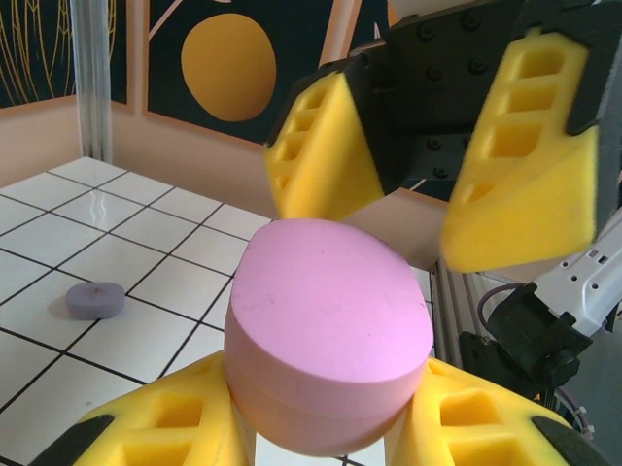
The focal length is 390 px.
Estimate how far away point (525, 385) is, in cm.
42.1
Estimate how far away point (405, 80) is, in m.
0.153
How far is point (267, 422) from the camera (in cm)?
6.6
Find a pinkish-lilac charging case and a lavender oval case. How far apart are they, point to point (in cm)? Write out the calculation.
Pinkish-lilac charging case: at (328, 327), depth: about 6.4 cm
Lavender oval case: at (91, 301), depth: about 41.9 cm
Difference in the image plane: about 24.8 cm
Depth difference = 41.9 - 6.4 = 35.5 cm
Distance = sqrt(difference in the image plane^2 + depth difference^2) = sqrt(24.8^2 + 35.5^2) = 43.3 cm
